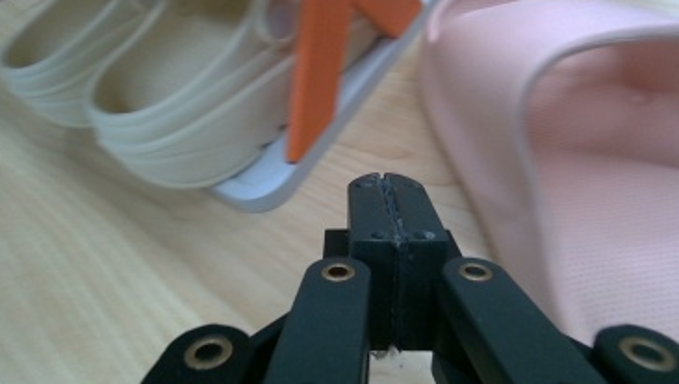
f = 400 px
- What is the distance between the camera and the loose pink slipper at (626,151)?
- 0.176 m
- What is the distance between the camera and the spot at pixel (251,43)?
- 0.194 m
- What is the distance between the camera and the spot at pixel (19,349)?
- 0.204 m
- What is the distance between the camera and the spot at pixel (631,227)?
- 0.160 m
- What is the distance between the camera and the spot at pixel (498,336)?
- 0.056 m
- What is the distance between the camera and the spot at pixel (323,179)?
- 0.218 m
